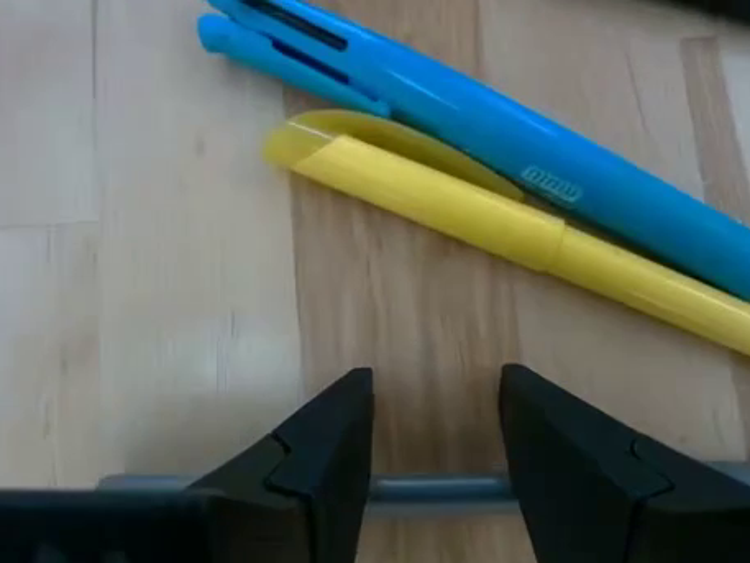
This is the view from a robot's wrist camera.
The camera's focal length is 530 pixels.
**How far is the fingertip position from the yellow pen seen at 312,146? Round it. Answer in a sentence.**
From the end effector fingertips to the yellow pen seen at 312,146 it is 0.06 m.

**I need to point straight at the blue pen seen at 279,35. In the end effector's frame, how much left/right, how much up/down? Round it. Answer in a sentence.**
The in-plane displacement from the gripper axis to the blue pen seen at 279,35 amounts to 0.03 m left and 0.07 m up.

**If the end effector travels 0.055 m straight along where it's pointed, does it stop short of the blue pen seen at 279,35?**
No

